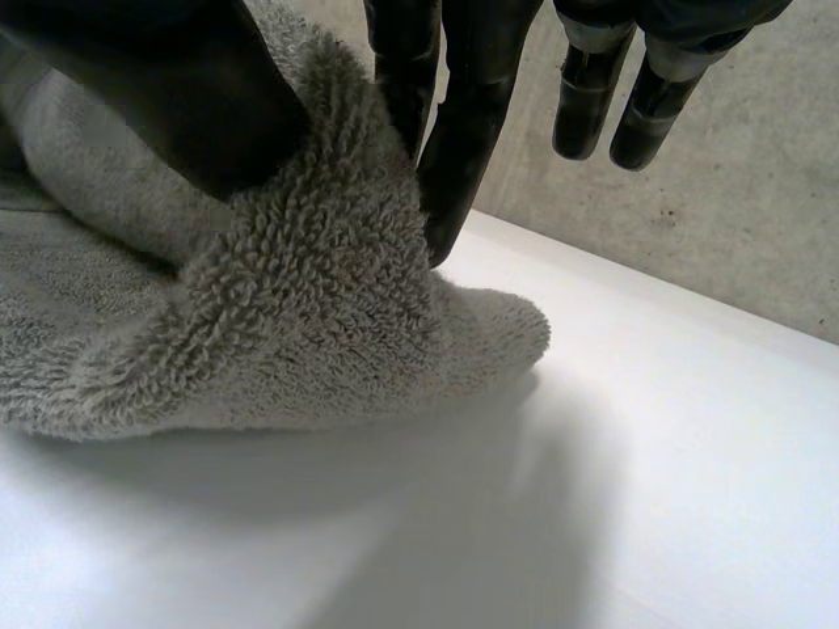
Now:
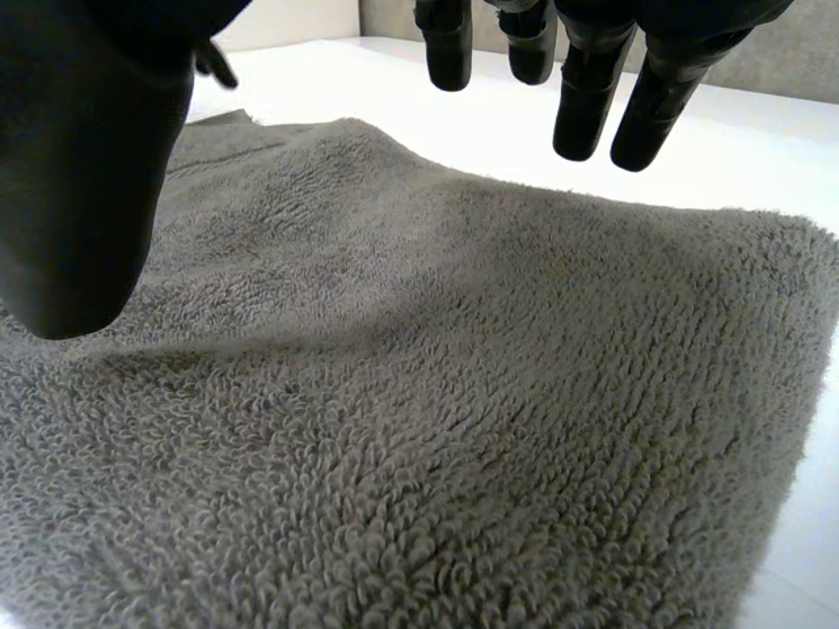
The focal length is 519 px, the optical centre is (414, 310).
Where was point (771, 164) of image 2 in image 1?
[527, 276]
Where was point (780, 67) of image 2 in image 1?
[543, 215]
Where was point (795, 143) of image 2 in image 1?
[545, 266]
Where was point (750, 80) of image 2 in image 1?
[524, 220]
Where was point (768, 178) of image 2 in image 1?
[523, 285]
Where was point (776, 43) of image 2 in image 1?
[541, 198]
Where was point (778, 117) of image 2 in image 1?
[538, 248]
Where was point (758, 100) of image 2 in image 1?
[528, 235]
